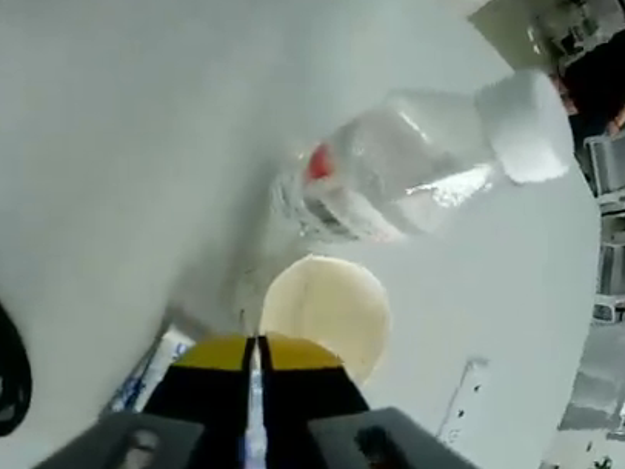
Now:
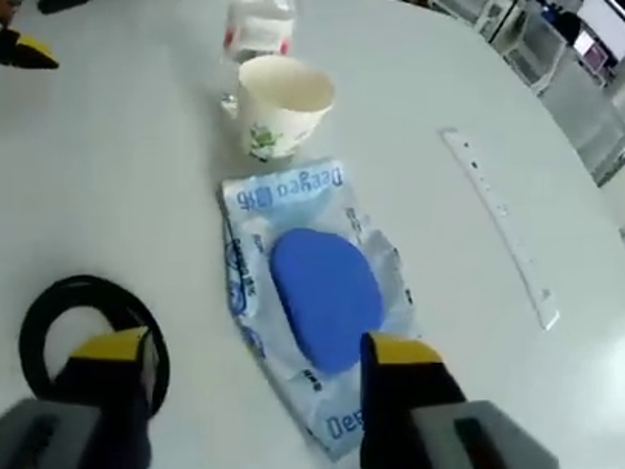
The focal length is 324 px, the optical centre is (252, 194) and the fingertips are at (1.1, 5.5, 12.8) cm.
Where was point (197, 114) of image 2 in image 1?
[232, 190]
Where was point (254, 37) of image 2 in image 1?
[348, 215]
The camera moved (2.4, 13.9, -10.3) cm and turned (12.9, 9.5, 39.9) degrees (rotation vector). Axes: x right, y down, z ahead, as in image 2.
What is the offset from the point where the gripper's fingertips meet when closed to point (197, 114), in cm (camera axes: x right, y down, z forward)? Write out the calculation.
Match in image 1: (232, 190)
Lens distortion: small
Without the rotation = (232, 190) rotated by (-12.9, -9.5, -39.9) degrees = (208, 292)
Disparity in y = 292 - 114 = 178 px
Pixels from centre = 292 - 194 = 98 px
Depth = (focal length * move down - pixels from centre * move ahead) / disparity = (324 * 13.9 - 98 * (-10.3)) / 178 = (4503.6 - (-1009.4)) / 178 = 5513 / 178 = 31.0 cm
Right of the camera ~ -5.4 cm
Down from the camera ~ -7.9 cm
Offset = (right, down, depth) - fingertips = (-5.4, -7.9, 31.0) - (1.1, 5.5, 12.8) = (-6.5, -13.4, 18.2) cm
Between the fingers? no
